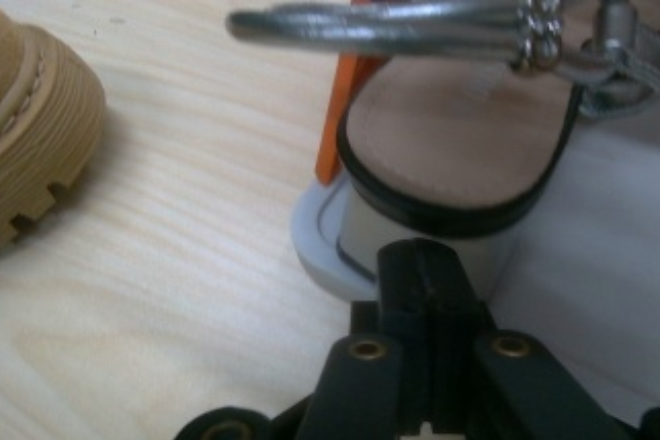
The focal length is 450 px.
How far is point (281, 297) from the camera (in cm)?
15.2
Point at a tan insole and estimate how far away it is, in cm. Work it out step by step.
Position in the image: (456, 121)
Edges: (351, 108), (551, 152)
Span in the image = √((551 - 351)² + (152 - 108)²) = 205 px
Physical span ≈ 4.7 cm
Depth = focal length × physical span / span in the image = 450 × 4.7 / 205 = 10.3 cm
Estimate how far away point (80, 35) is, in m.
0.23
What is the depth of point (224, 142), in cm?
18.9
